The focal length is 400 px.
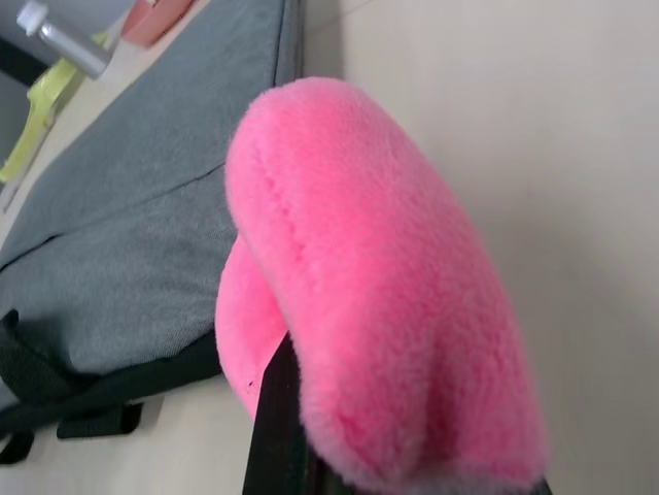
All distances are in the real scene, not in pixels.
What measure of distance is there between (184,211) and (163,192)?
2.5 centimetres

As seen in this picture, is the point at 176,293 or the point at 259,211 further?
the point at 176,293

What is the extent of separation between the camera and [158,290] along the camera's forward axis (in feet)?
0.526

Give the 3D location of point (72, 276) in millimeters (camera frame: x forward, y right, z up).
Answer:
(210, -134, -17)

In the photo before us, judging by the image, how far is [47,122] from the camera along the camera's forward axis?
720mm

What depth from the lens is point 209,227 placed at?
0.157m

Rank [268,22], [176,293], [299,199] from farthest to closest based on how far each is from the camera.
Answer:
[268,22] → [176,293] → [299,199]

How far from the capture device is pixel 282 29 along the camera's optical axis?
0.206 metres

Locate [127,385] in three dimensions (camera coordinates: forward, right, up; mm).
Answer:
(163, -82, -57)

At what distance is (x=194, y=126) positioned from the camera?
19.8 centimetres

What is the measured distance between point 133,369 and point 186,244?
0.055 metres

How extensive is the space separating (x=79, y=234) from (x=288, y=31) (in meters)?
0.164

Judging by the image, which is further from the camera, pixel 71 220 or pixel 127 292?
pixel 71 220

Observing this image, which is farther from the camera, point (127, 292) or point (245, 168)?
point (127, 292)

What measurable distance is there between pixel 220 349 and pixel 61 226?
219 millimetres

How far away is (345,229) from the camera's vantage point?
56 millimetres

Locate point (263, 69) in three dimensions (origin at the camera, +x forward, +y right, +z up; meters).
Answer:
(0.193, -0.031, 0.084)

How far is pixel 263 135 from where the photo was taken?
64mm

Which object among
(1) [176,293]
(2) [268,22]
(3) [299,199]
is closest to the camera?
(3) [299,199]

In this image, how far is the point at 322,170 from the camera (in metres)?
0.060

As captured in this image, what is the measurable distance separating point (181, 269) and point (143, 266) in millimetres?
25

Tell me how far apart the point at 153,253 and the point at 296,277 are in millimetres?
134

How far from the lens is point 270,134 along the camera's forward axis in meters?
0.064
